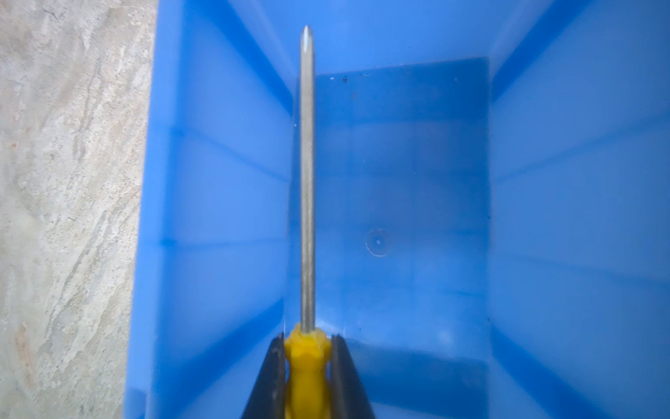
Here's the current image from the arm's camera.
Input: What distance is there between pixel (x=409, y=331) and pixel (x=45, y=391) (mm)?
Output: around 327 millimeters
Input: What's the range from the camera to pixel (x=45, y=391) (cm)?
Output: around 21.1 centimeters
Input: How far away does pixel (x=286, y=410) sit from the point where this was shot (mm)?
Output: around 62 millimeters
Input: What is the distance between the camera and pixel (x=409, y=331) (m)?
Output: around 0.165 meters
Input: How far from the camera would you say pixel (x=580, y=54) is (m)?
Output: around 0.098 meters
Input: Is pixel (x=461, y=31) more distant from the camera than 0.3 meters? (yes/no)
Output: no
